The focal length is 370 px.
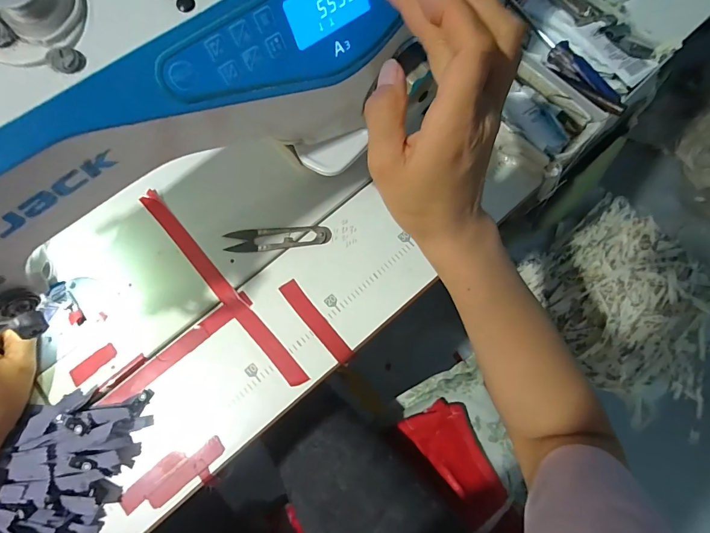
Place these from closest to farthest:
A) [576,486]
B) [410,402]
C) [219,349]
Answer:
1. [576,486]
2. [219,349]
3. [410,402]

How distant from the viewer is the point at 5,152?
173mm

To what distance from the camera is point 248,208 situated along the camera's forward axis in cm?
39.4

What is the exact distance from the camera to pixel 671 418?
26.60 inches

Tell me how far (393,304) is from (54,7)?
0.301m

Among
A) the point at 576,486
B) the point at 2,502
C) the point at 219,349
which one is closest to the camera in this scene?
the point at 576,486

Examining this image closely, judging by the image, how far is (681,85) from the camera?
118.0cm

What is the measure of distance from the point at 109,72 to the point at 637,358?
2.597 feet

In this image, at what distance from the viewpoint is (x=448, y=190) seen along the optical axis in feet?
0.705

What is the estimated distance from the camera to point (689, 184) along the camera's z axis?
4.019 feet

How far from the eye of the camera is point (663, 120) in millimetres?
1217

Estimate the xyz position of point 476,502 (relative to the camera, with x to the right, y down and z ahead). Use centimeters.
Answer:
(16.9, 32.8, 51.4)

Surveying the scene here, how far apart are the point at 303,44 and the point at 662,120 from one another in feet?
4.892

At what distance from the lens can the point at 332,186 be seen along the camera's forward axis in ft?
1.295

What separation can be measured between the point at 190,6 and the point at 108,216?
0.937 ft

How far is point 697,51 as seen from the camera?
47.93 inches

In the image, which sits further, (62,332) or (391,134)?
(62,332)

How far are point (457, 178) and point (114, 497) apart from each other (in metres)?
0.387

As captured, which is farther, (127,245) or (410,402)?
(410,402)

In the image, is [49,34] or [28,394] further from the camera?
[28,394]

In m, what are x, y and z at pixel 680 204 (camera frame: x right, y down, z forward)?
(1.063, -0.204, 1.208)

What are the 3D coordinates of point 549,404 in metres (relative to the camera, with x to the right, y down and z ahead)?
(0.153, 0.109, 0.290)

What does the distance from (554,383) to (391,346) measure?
2.569 ft
